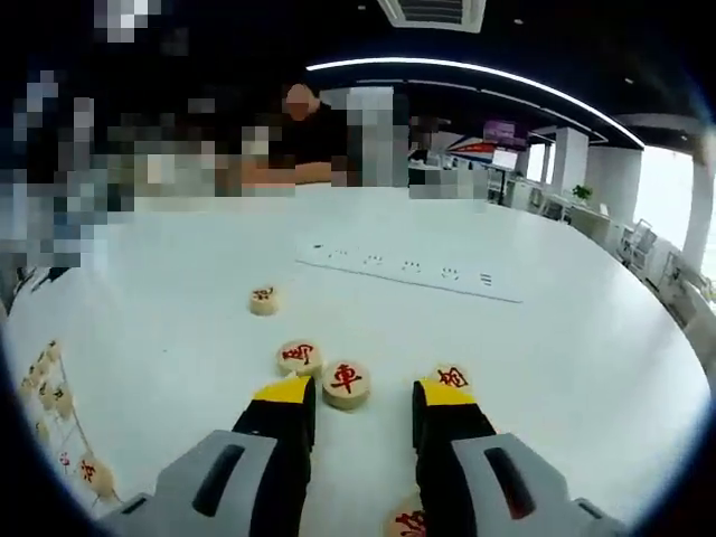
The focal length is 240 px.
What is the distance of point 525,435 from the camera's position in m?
0.081

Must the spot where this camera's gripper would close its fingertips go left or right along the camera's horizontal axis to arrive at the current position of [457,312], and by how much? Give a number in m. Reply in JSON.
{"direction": "right", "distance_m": 0.067}

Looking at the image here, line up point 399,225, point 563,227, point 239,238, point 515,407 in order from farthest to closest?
point 563,227 > point 399,225 > point 239,238 > point 515,407

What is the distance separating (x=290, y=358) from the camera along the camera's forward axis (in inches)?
4.85

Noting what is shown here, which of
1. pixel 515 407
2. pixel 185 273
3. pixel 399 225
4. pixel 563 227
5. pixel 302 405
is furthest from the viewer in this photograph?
pixel 563 227

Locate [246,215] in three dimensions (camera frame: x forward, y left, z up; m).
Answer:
(0.432, 0.237, 0.113)

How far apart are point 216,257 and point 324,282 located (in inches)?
6.21

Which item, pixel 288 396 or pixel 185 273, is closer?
pixel 288 396

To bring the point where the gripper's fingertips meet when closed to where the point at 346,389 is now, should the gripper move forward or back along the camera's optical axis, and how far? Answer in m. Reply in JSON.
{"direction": "back", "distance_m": 0.020}

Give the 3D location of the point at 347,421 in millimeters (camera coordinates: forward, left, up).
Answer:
(101, 8, -76)

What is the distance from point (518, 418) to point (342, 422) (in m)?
0.099

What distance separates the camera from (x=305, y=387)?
0.299 feet

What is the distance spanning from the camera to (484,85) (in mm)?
3075

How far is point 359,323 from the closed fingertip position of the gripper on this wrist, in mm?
47

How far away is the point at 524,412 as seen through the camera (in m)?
0.095

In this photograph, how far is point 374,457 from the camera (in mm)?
84

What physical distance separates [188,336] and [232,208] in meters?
0.446

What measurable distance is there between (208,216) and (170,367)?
43.2 centimetres

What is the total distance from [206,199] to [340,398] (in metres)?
0.797

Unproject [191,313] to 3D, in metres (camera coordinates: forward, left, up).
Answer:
(0.162, 0.147, -0.037)

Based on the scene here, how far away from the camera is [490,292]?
0.210m

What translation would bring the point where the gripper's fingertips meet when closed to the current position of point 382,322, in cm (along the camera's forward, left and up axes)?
(4.4, -0.3, 1.7)

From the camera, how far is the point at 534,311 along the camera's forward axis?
0.181m

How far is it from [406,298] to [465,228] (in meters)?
0.263

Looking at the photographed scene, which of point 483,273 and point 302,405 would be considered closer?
point 302,405

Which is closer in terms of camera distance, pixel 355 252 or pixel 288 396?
pixel 288 396

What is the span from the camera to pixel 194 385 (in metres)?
0.105
